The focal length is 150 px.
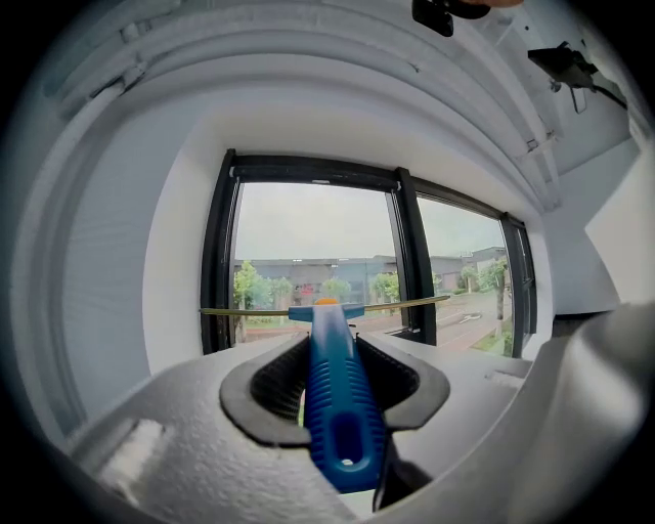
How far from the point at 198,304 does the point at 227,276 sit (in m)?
0.15

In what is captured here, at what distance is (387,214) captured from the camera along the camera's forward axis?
0.83 metres

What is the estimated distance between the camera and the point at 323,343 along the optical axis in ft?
0.29

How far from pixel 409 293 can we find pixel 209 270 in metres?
0.82

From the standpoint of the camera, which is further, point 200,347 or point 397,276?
point 397,276

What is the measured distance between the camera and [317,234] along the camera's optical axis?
717 mm

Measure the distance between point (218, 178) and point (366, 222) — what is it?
0.73m

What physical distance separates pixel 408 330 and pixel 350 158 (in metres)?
0.89

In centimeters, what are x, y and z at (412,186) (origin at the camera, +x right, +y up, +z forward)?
(45.6, 40.0, 74.9)

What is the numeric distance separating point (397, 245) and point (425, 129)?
1.894ft

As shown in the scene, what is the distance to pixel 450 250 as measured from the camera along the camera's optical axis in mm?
876

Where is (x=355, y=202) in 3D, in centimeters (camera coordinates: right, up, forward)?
(13.6, 30.7, 79.7)

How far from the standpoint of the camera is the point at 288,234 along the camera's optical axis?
68.6cm

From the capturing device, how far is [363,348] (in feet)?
0.27

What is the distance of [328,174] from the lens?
652 mm

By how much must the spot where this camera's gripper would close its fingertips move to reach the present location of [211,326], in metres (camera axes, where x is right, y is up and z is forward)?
(-0.424, -0.185, 0.327)

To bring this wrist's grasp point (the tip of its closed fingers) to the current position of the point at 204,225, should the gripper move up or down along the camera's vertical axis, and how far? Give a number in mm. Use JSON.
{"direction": "up", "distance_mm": 176}

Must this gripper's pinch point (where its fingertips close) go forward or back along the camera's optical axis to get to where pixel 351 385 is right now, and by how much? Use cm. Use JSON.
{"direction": "back", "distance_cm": 4.8}

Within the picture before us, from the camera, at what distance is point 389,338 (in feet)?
0.26

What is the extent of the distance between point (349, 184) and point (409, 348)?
75.5 cm

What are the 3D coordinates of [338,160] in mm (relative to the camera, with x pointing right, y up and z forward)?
(41, 514, 721)

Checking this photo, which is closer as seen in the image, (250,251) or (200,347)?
(200,347)

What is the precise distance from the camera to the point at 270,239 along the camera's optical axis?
664 mm

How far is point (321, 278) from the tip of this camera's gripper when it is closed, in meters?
0.57

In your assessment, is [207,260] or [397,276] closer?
[207,260]
